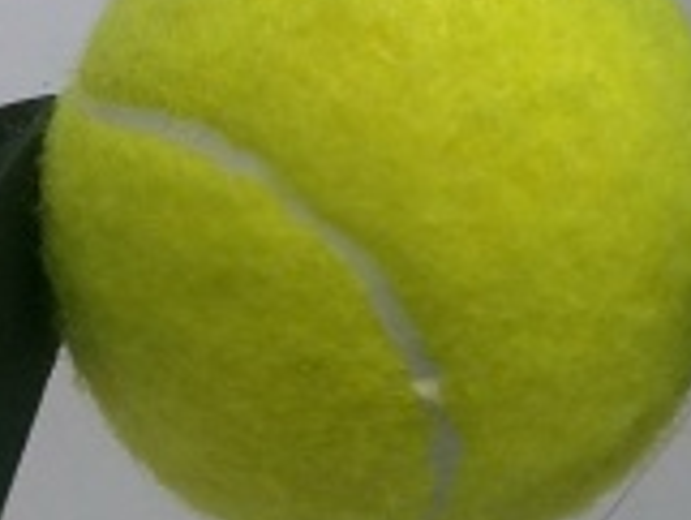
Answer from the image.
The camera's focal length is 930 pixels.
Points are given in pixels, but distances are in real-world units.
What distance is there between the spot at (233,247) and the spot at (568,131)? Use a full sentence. The straight-line distance between the spot at (233,247) and the spot at (568,131) is 0.029 m.
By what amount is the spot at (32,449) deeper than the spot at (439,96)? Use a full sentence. In this image, the spot at (32,449) is behind the spot at (439,96) by roughly 0.155 m.
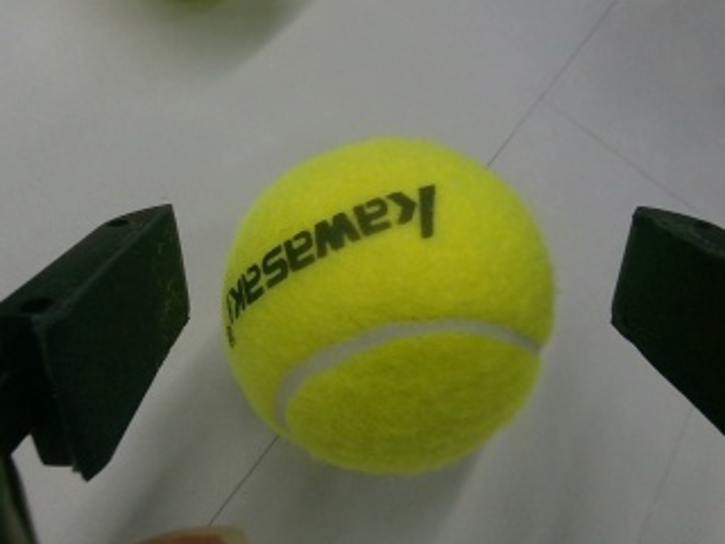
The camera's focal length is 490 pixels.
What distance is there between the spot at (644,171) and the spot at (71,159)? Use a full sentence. The straight-line distance between the spot at (644,171) and the spot at (71,159) is 0.187 m.
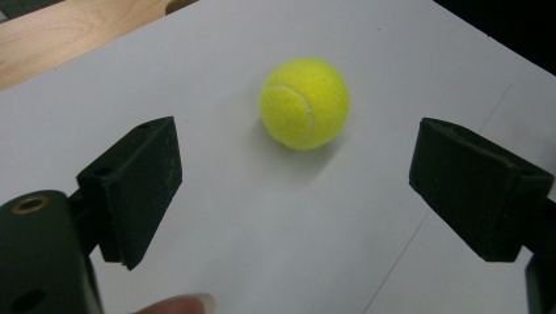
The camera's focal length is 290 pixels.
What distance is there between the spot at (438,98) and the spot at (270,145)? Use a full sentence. The straight-line distance between the spot at (438,98) and the spot at (270,145) is 0.186 m.
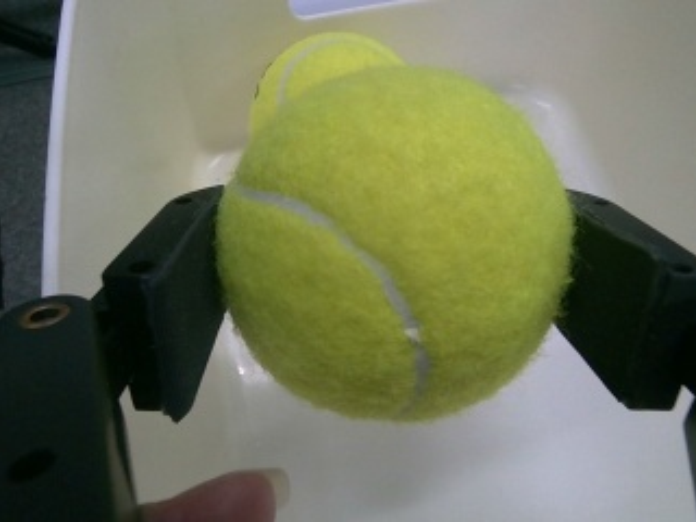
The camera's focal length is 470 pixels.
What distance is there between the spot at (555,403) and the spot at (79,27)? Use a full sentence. The straight-line distance between the spot at (555,403) and the spot at (79,27) is 0.197 m.
